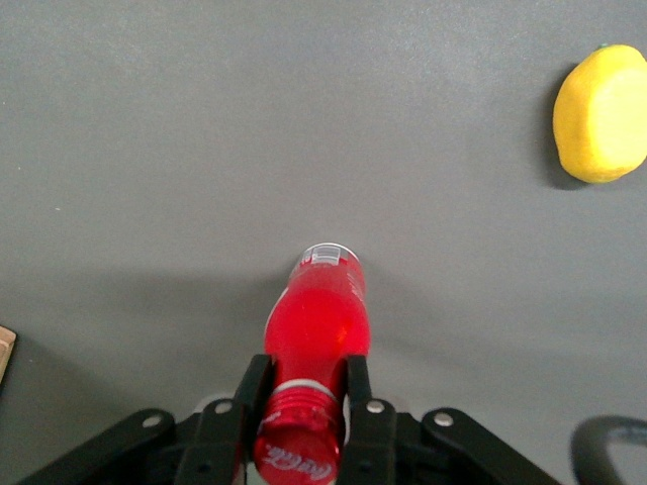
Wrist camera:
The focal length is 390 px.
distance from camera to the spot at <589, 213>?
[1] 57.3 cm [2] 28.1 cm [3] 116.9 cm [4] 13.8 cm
2
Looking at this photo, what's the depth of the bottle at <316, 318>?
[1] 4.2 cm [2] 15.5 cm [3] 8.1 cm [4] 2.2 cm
2
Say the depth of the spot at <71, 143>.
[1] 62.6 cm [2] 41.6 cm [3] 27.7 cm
3
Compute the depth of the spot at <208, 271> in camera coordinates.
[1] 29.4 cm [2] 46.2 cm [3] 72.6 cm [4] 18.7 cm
1
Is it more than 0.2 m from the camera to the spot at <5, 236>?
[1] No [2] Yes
2
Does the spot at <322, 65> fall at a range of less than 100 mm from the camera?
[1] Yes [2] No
2
